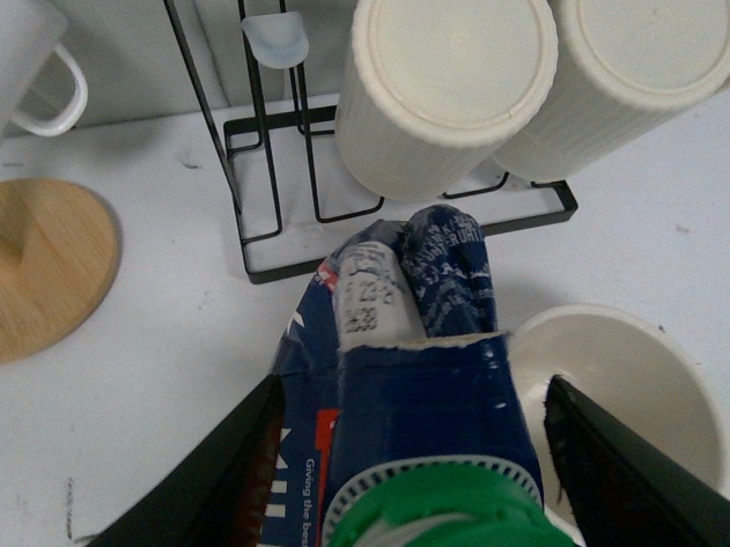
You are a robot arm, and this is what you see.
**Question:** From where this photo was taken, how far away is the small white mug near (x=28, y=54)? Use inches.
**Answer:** It's about 7.5 inches away.

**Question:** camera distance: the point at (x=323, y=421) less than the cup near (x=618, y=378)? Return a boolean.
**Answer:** true

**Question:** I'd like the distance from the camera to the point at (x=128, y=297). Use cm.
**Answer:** About 27.8 centimetres.

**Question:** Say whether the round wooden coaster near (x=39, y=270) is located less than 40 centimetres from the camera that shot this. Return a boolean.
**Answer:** true

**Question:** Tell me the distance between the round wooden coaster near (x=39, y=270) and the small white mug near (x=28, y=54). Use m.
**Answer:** Approximately 0.129 metres.

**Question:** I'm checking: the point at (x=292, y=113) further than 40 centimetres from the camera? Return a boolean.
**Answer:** false

